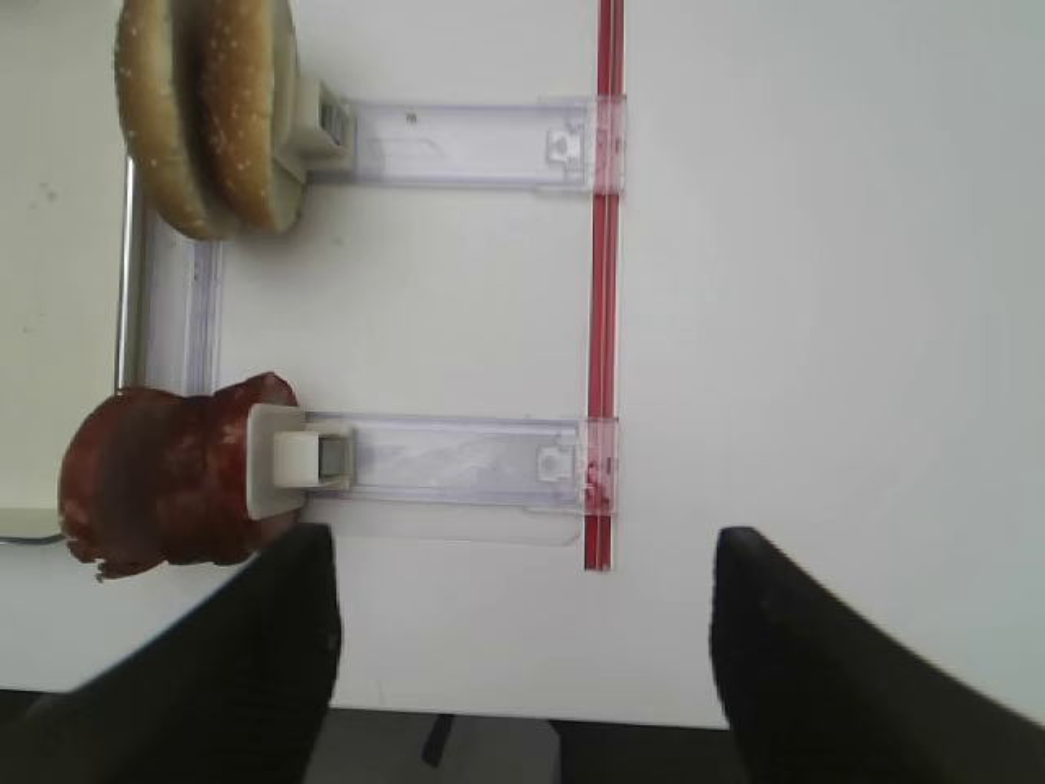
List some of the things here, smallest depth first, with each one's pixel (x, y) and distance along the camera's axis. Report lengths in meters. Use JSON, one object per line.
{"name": "sesame burger bun", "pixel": [157, 66], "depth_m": 0.241}
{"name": "sesame burger bun", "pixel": [250, 51], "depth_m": 0.249}
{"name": "metal rod", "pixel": [126, 369], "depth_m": 0.314}
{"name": "clear plastic rail", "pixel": [567, 466], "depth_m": 0.318}
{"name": "red strip", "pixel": [601, 402], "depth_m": 0.320}
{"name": "clear plastic rail", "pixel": [557, 144], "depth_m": 0.327}

